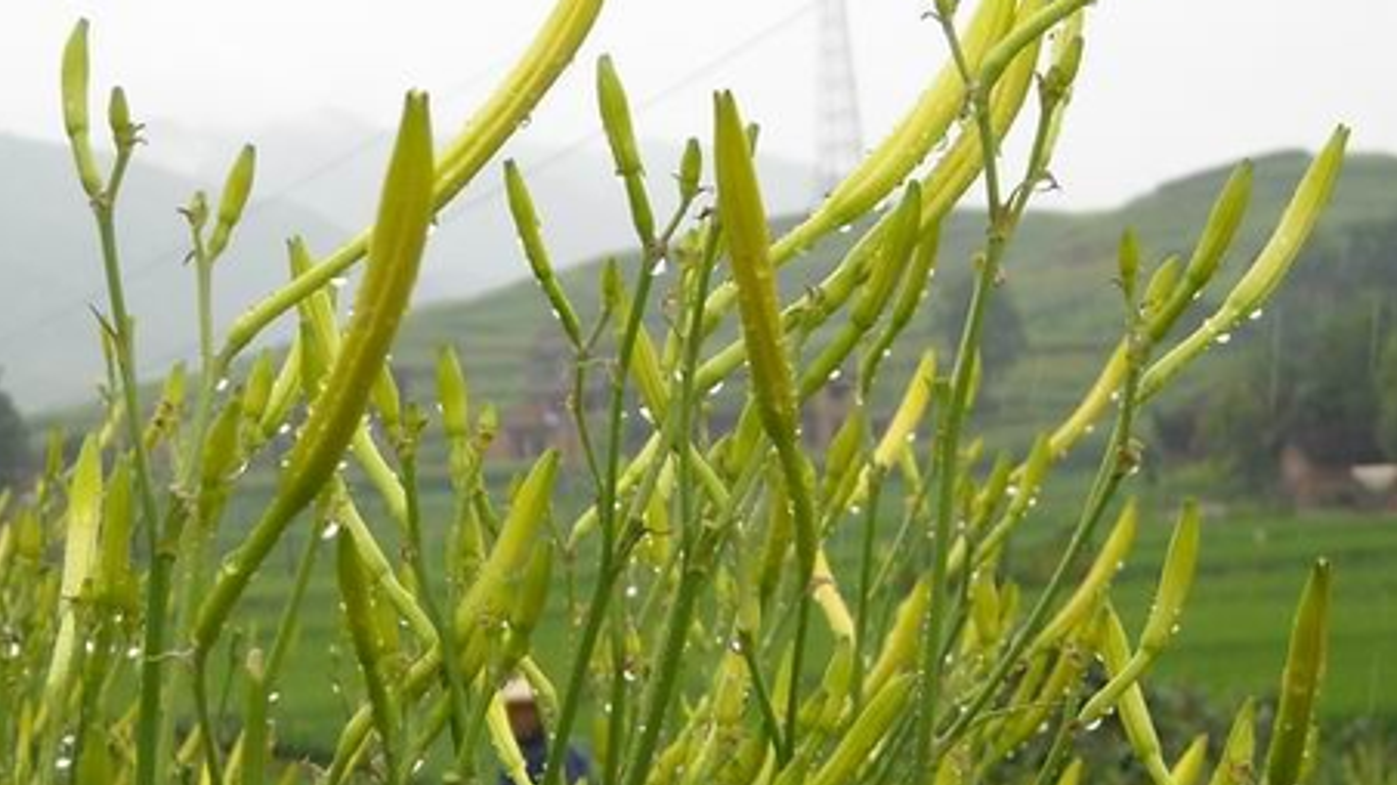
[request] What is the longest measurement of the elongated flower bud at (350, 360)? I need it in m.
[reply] approx. 0.125 m
